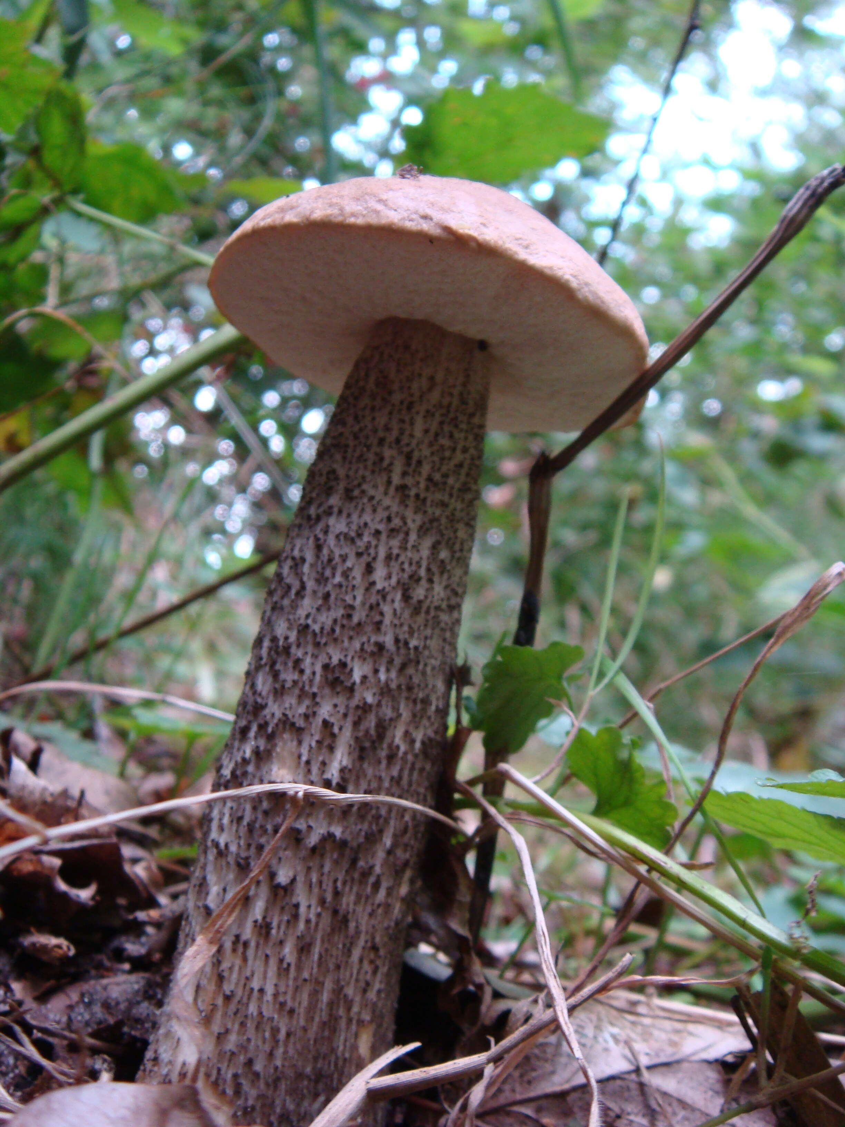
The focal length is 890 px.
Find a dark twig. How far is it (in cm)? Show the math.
Location: (521, 639)
Edges: (473, 940), (547, 456)
Apparent span = sqrt((547 - 473)**2 + (940 - 456)**2) = 490 px
True span ~ 10.2 cm
Distance from the camera = focal length * true span / apparent span = 890 * 10.2 / 490 = 18.5 cm
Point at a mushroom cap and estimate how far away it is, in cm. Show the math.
Location: (436, 281)
Edges: (226, 243), (646, 342)
Apparent span = sqrt((646 - 226)**2 + (342 - 243)**2) = 432 px
True span ~ 8.3 cm
Distance from the camera = focal length * true span / apparent span = 890 * 8.3 / 432 = 17.1 cm
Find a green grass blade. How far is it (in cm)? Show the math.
Location: (684, 778)
Edges: (607, 658), (763, 915)
Apparent span = sqrt((763 - 607)**2 + (915 - 658)**2) = 301 px
True span ~ 5.4 cm
Distance from the camera = focal length * true span / apparent span = 890 * 5.4 / 301 = 16.0 cm
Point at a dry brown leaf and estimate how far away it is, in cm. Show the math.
Location: (615, 1042)
Edges: (482, 1108), (735, 1018)
Apparent span = sqrt((735 - 482)**2 + (1108 - 1018)**2) = 269 px
True span ~ 5.1 cm
Distance from the camera = focal length * true span / apparent span = 890 * 5.1 / 269 = 16.9 cm
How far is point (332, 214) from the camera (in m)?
0.152
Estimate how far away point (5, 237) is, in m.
0.230
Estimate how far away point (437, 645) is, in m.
0.181
